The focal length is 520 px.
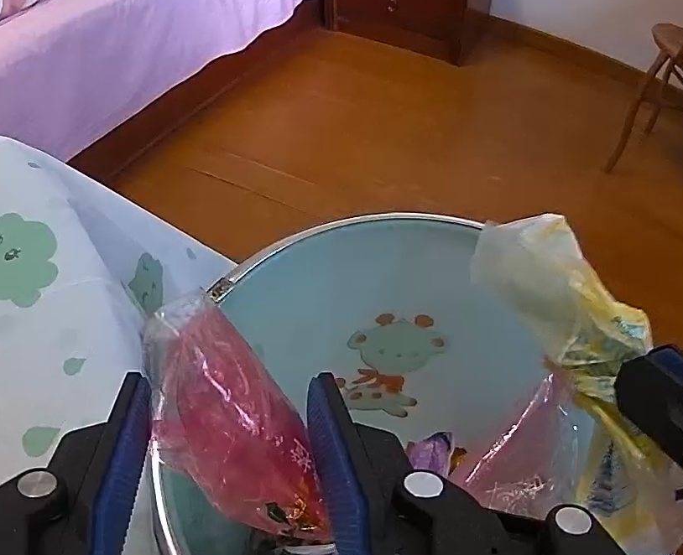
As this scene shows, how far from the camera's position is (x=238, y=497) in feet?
0.383

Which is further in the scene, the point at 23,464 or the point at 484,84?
the point at 484,84

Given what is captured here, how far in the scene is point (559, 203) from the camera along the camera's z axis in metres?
1.233

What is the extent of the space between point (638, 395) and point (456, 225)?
0.142 m

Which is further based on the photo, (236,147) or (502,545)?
(236,147)

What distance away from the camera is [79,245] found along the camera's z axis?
207 millimetres

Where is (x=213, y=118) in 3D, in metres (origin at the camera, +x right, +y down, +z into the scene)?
(-0.342, -0.439, 1.348)

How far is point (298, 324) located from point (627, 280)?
1072 millimetres

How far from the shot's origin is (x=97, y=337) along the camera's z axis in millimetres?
176

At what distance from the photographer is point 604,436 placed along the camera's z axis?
5.61 inches

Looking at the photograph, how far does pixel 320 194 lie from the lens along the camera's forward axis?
118.0cm

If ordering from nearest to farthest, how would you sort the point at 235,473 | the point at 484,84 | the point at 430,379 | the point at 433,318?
the point at 235,473 → the point at 433,318 → the point at 430,379 → the point at 484,84

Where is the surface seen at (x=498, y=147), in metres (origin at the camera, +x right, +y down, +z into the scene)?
(0.448, -0.348, 1.366)

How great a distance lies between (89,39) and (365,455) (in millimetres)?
1101

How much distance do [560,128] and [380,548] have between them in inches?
64.50

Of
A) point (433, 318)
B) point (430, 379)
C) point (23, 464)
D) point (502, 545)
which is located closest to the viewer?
point (502, 545)

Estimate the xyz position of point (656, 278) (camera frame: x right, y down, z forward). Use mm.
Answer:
(776, 10, 1090)

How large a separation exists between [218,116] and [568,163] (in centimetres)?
100.1

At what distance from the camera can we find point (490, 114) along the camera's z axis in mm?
1483

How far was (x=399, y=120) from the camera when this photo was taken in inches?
55.52

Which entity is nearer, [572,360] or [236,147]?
[572,360]

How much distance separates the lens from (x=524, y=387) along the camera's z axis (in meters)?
0.279

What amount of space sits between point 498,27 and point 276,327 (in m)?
2.018
